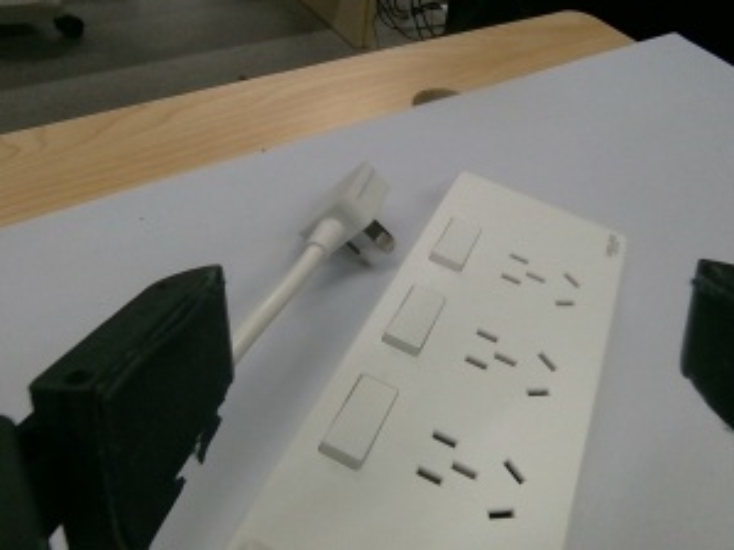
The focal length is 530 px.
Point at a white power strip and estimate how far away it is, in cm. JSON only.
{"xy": [431, 460], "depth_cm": 16.2}
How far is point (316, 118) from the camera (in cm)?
34.5
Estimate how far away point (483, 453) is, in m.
0.166
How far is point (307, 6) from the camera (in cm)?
181.4
